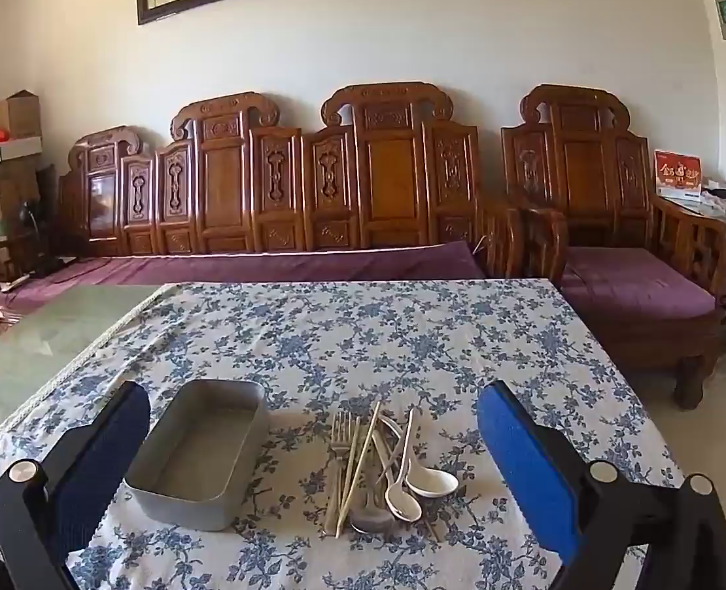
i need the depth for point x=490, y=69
54.7 in
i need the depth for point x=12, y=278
55.0 in
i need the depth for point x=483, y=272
50.2 in
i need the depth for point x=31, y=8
52.0 in
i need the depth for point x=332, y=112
58.7 in
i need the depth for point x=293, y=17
54.2 in
